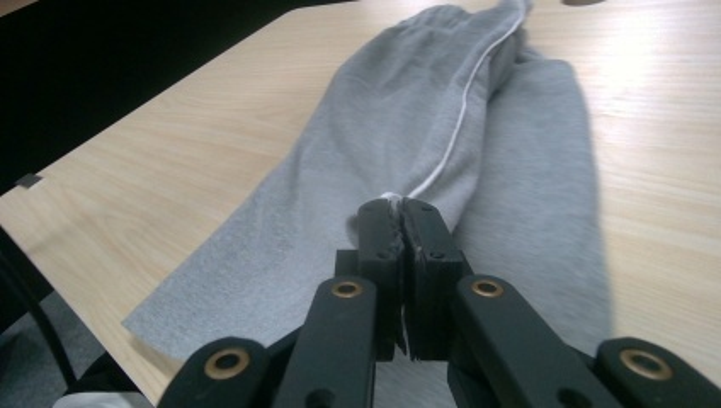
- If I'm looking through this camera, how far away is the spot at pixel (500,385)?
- 0.054 m
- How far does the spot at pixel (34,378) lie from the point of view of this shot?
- 1.047 m
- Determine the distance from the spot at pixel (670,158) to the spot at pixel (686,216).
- 0.045 m
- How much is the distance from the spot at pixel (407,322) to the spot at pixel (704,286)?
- 0.154 m
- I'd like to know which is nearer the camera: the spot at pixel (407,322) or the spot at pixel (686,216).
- the spot at pixel (407,322)
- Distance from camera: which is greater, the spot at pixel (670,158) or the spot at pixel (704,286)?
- the spot at pixel (670,158)
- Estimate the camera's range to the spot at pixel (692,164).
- 0.203 m
